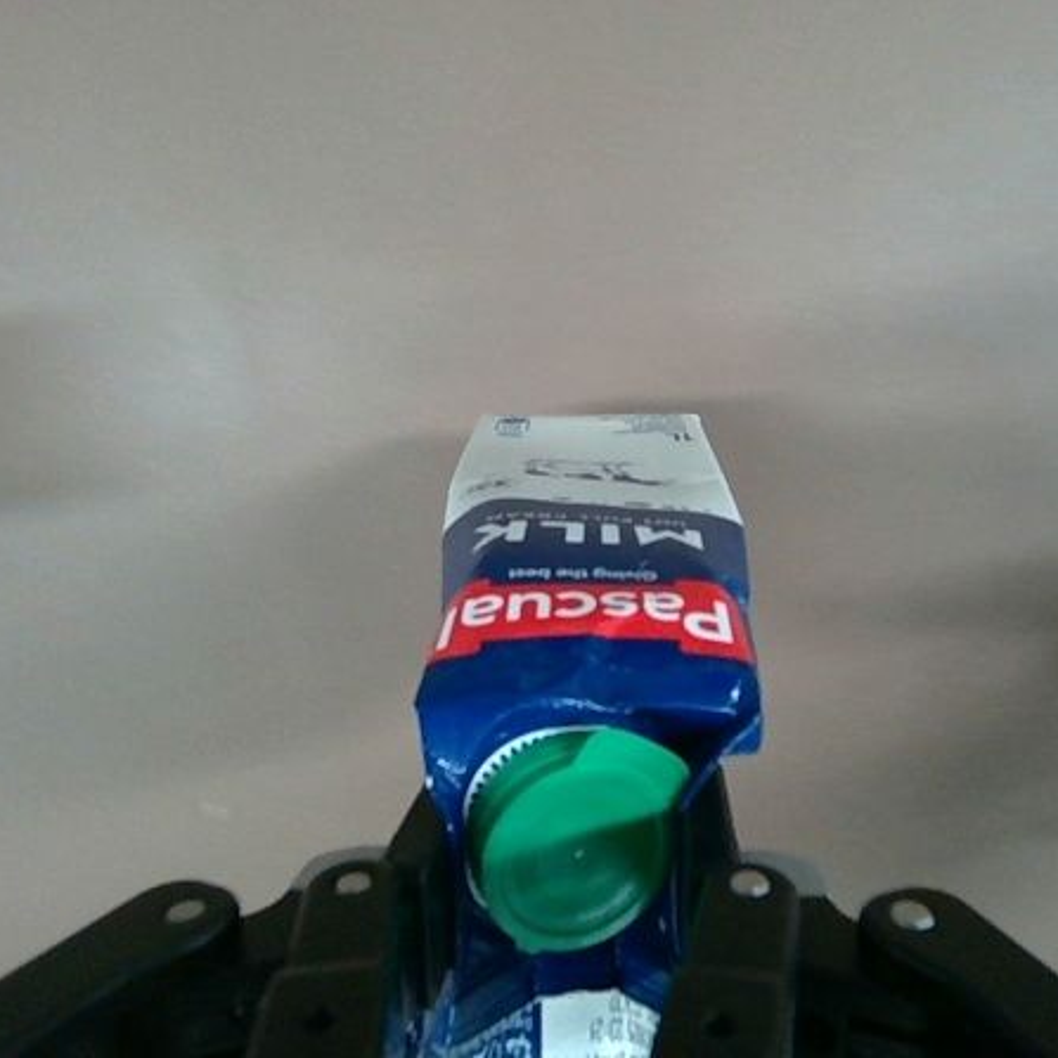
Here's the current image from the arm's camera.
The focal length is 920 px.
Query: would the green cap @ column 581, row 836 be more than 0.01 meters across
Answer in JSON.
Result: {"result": true}
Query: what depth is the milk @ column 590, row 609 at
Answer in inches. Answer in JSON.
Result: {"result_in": 5.8}
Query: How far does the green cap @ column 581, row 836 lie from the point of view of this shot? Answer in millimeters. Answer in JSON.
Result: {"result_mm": 128}
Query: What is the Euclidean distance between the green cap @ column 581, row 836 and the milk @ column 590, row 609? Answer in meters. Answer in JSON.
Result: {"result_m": 0.035}
